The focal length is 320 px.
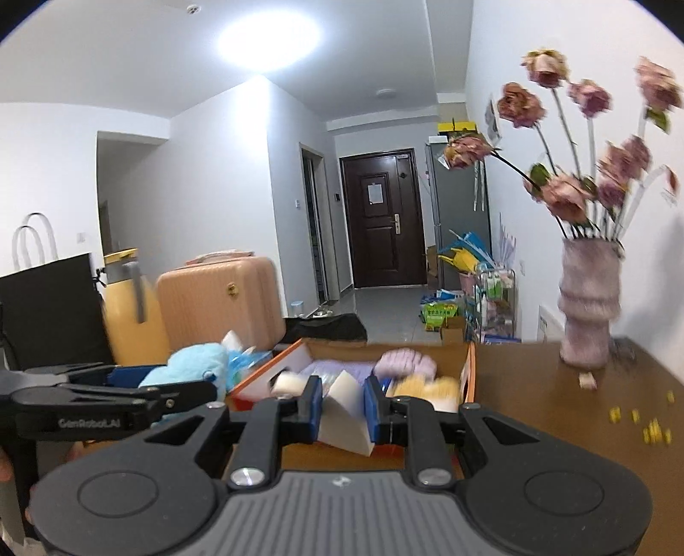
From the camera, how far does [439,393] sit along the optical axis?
1.302ft

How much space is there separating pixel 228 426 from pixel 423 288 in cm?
470.3

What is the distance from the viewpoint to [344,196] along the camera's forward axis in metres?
4.794

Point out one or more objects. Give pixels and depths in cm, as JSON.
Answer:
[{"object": "yellow jug", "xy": [128, 317], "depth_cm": 54.4}, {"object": "orange-edged cardboard box", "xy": [470, 368], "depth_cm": 42.2}, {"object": "white foam wedge", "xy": [344, 411], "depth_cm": 13.2}, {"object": "purple plush", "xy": [406, 362], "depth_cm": 51.4}, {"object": "brown table", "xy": [535, 406], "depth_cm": 40.2}]

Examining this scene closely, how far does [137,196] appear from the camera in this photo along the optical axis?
326.4 centimetres

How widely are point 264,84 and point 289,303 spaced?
90.03 inches

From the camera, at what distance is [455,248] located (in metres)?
2.708

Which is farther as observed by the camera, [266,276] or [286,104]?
[286,104]

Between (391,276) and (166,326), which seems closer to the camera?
(166,326)

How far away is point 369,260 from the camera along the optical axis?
4949 millimetres

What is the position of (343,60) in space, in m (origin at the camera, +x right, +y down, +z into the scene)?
(0.004, -2.424, 2.410)

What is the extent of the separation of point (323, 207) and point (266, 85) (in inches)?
74.59

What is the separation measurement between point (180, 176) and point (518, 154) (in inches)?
129.19

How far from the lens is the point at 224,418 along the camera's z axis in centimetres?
8.5

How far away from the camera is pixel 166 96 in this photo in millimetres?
2353

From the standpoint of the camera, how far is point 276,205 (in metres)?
2.876

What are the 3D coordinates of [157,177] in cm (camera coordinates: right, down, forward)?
(-224.3, -158.2, 311.1)
